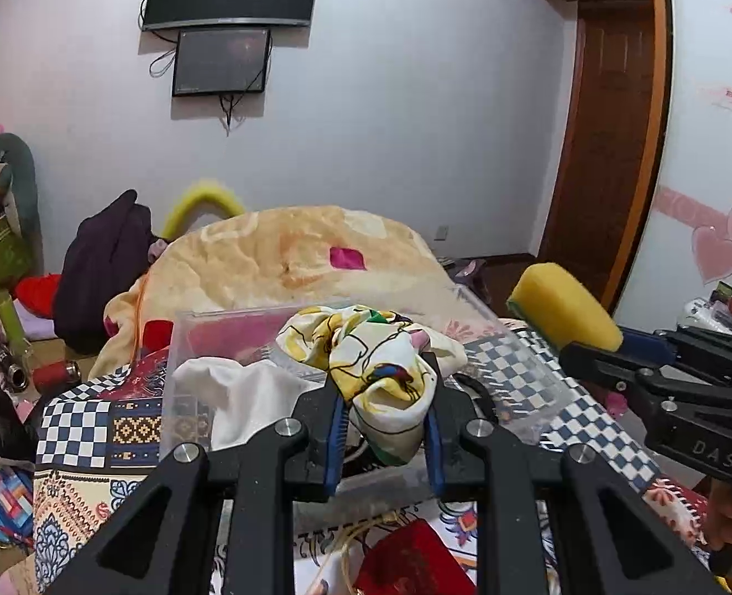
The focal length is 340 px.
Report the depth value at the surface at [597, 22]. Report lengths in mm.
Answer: 1261 mm
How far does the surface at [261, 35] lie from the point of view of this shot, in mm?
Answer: 1022 mm
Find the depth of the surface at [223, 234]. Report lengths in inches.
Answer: 29.5 in
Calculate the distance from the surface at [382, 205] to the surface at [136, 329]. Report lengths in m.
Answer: 1.410 m
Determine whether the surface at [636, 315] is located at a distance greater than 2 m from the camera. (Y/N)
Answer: N
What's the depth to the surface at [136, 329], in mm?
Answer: 522 mm
